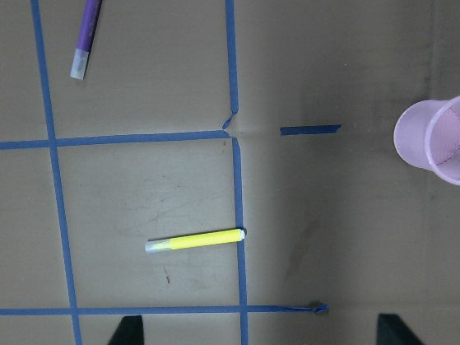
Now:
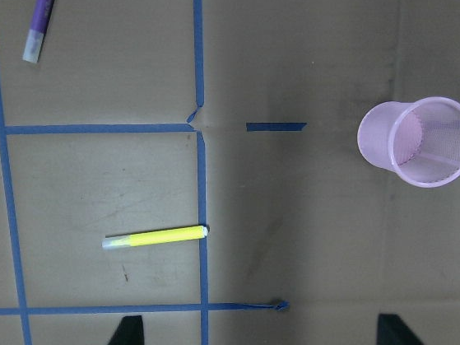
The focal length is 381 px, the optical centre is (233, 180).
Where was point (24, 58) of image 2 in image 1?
[71, 75]
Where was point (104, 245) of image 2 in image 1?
[147, 249]
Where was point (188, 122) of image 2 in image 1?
[223, 128]
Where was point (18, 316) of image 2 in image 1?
[69, 316]
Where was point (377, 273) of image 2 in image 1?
[419, 276]
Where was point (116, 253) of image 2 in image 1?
[158, 256]
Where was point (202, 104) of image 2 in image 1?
[236, 111]
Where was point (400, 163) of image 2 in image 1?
[439, 162]
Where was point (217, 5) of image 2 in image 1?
[249, 14]
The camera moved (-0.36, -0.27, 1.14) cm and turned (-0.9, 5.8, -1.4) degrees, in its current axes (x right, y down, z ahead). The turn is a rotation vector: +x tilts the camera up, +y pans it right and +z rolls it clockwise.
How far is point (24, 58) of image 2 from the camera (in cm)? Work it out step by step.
Same point in image 1: (71, 75)
Lens distortion: small
With the camera's turn undone = (71, 75) rotated by (0.9, -5.8, 1.4) degrees = (25, 58)
Disparity in x = 25 - 24 = 1 px, too small to triangulate
Estimated depth ≈ 44.1 cm
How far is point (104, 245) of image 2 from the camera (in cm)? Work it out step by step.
Same point in image 1: (147, 249)
Lens distortion: small
With the camera's turn undone = (147, 249) rotated by (0.9, -5.8, 1.4) degrees = (104, 242)
Disparity in y = 242 - 245 = -3 px, too small to triangulate
Estimated depth ≈ 48.9 cm
